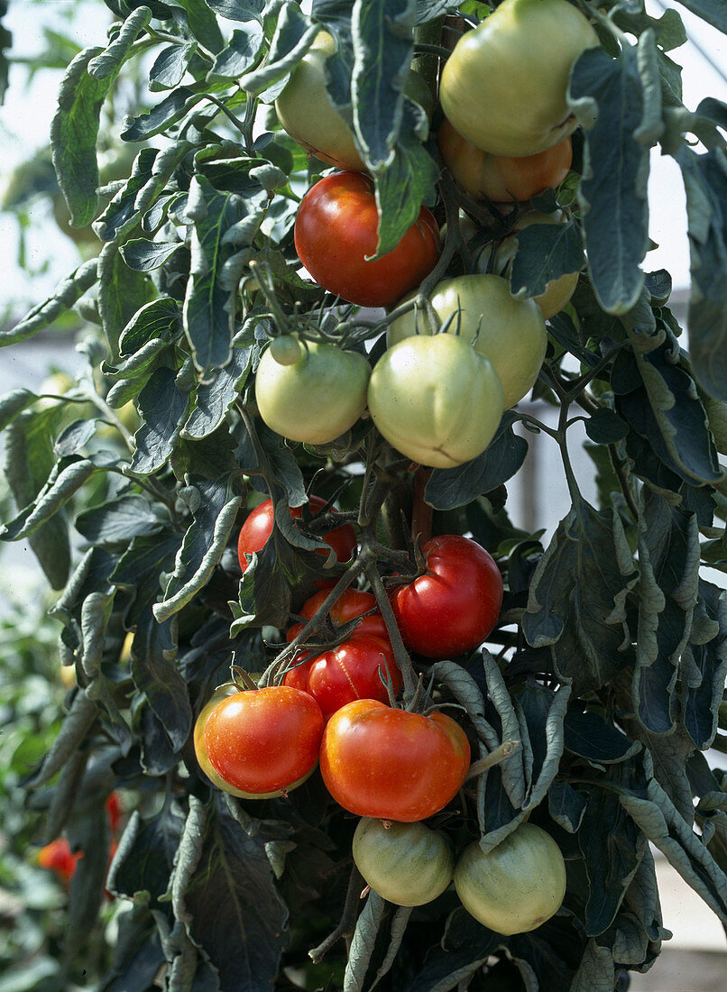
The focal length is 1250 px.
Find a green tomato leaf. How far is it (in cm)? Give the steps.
Position in the image: (615, 170)
Opposite edges: (599, 48), (619, 311)
Span in the image = √((619 − 599)² + (311 − 48)²) = 264 px
Physical span ≈ 11.9 cm
Distance from the camera = focal length × physical span ÷ span in the image = 1250 × 11.9 ÷ 264 = 56.3 cm
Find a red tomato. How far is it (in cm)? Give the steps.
Position in the image: (356, 239)
Opposite edges: (300, 204), (418, 283)
Span in the image = √((418 − 300)² + (283 − 204)²) = 142 px
Physical span ≈ 7.4 cm
Distance from the camera = focal length × physical span ÷ span in the image = 1250 × 7.4 ÷ 142 = 65.1 cm
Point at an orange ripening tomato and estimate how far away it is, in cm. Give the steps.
Position in the image: (391, 761)
Opposite edges: (320, 751), (467, 769)
Span in the image = √((467 − 320)² + (769 − 751)²) = 148 px
Physical span ≈ 7.4 cm
Distance from the camera = focal length × physical span ÷ span in the image = 1250 × 7.4 ÷ 148 = 62.5 cm
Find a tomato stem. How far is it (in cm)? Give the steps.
Position in the image: (392, 634)
Opposite edges: (371, 564), (412, 698)
Span in the image = √((412 − 371)² + (698 − 564)²) = 140 px
Physical span ≈ 7.5 cm
Distance from the camera = focal length × physical span ÷ span in the image = 1250 × 7.5 ÷ 140 = 67.0 cm
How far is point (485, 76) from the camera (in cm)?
58.1
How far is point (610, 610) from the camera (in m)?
0.693
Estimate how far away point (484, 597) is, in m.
0.705
